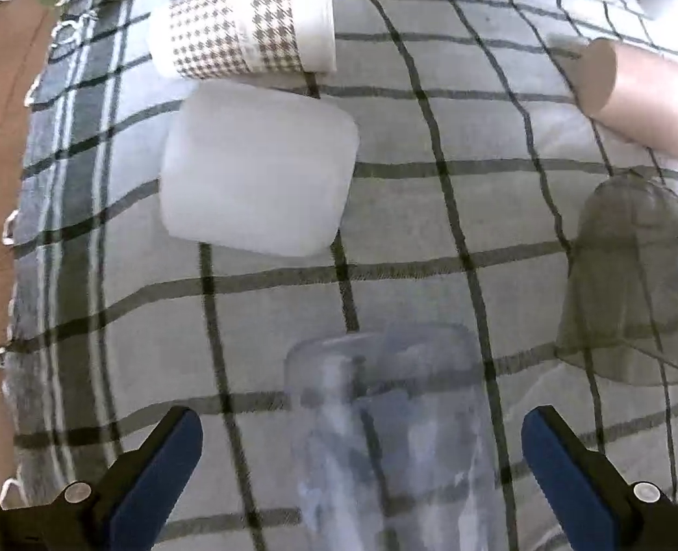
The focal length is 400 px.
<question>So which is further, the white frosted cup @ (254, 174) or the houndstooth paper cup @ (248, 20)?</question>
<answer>houndstooth paper cup</answer>
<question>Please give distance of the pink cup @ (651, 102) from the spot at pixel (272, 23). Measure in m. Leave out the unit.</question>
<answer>0.220</answer>
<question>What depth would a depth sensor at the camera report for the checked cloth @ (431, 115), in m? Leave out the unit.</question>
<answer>0.204</answer>
